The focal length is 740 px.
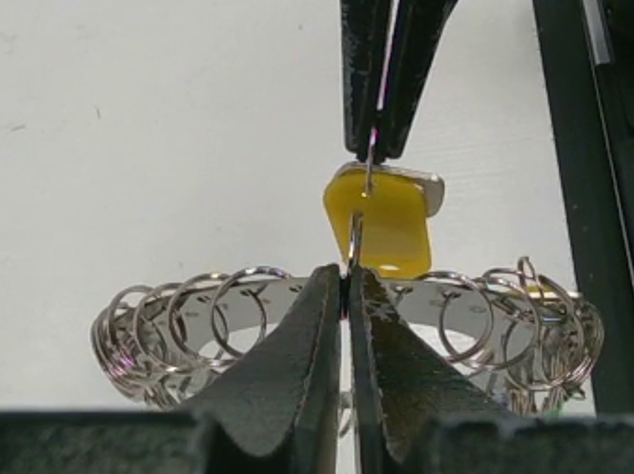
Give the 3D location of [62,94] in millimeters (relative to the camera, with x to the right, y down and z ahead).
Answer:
(-207, -117, 606)

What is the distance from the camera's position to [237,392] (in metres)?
0.086

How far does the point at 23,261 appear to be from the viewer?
1.781 ft

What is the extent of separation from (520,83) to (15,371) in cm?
40.2

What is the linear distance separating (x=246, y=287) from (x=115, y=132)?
43.3cm

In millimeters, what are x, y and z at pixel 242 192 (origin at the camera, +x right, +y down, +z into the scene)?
(-52, -33, 530)

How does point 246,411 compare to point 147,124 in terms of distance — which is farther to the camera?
point 147,124

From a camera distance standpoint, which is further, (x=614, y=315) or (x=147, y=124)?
(x=147, y=124)

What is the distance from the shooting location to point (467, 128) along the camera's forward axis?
1.684 ft

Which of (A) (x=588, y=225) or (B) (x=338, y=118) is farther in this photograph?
(B) (x=338, y=118)

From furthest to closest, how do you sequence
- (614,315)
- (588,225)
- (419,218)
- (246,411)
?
(588,225) > (614,315) > (419,218) > (246,411)

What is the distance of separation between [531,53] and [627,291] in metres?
0.191

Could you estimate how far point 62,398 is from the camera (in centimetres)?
49.0

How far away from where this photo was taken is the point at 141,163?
559 millimetres

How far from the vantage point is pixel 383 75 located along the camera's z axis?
0.149 m

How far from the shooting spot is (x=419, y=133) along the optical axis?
0.520 metres

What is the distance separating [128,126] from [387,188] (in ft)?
1.465

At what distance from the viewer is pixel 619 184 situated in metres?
0.470

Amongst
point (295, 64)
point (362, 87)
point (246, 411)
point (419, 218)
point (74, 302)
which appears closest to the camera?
point (246, 411)

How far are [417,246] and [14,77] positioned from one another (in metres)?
0.541

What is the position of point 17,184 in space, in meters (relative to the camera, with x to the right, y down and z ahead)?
(-0.229, -0.041, 0.574)

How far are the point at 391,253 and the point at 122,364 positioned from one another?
3.21 inches

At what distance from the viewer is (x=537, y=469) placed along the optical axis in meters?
0.032
